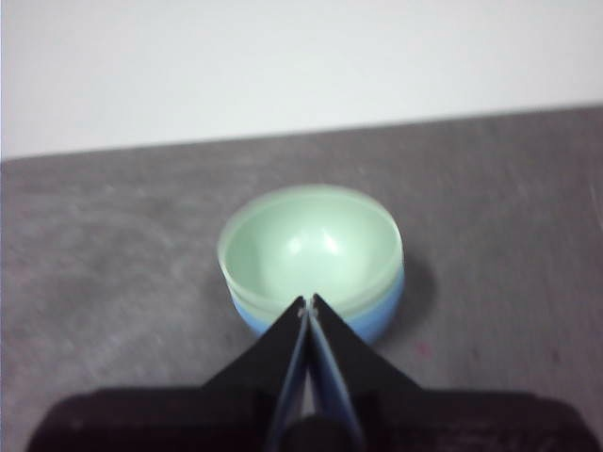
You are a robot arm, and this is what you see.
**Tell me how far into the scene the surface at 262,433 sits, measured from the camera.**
Close to 6.5 centimeters.

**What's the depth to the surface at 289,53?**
Roughly 71.2 centimeters.

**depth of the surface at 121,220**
59.1 centimeters, roughly.

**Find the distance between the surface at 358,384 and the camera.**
It's 8.1 centimeters away.

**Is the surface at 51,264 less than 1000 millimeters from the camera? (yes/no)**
Yes

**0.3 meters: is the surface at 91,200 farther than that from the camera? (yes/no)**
Yes

